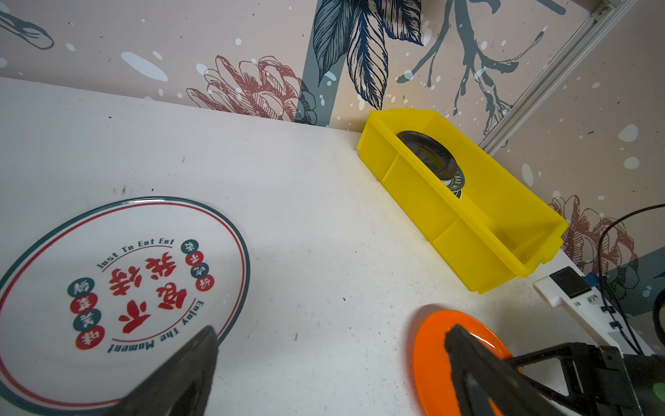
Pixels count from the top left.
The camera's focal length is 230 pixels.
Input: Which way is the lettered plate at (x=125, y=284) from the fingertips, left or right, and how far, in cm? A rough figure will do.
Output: Left: 21 cm.
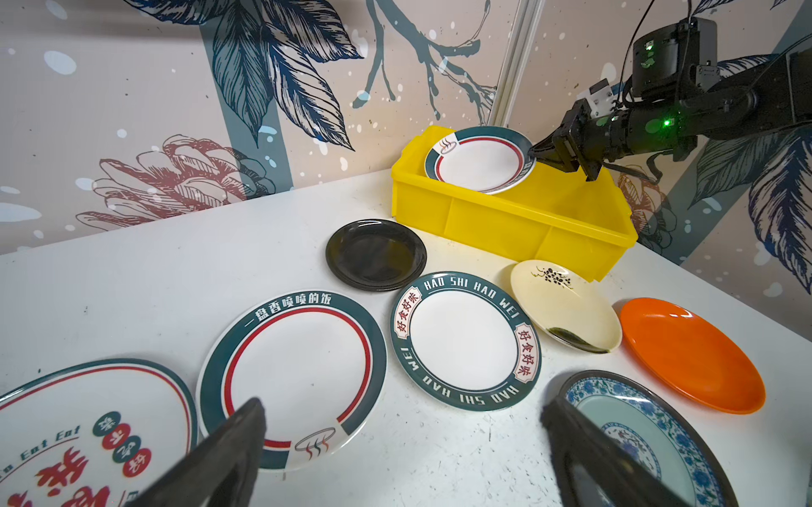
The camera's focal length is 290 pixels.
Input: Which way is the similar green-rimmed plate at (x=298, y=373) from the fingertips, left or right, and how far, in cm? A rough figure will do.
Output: Left: 11 cm.
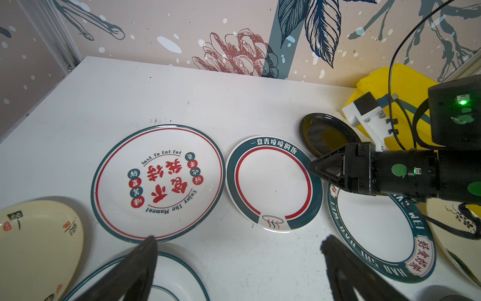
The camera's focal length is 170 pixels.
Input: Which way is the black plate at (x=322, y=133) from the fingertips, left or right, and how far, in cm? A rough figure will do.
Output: Right: 21 cm.
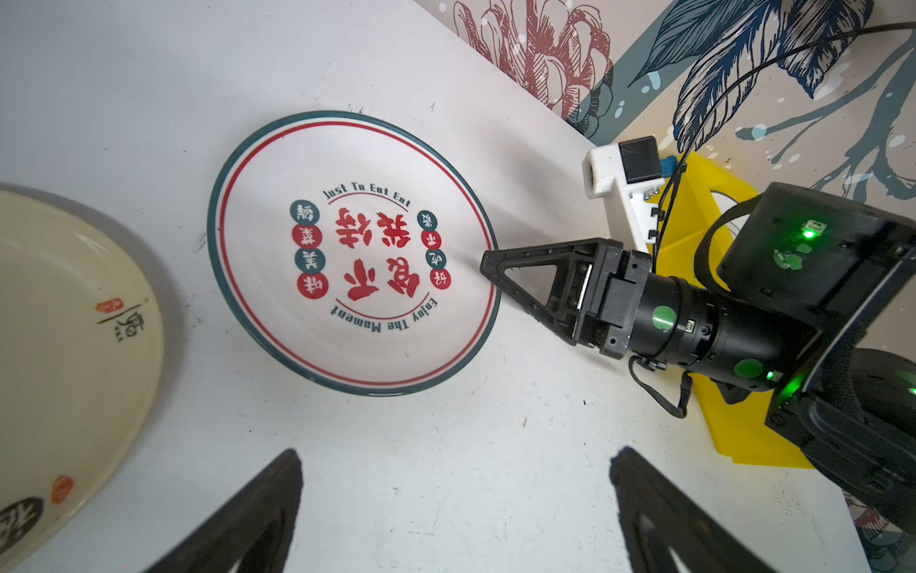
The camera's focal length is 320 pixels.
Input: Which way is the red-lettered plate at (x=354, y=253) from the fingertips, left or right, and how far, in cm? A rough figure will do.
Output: Left: 7 cm.
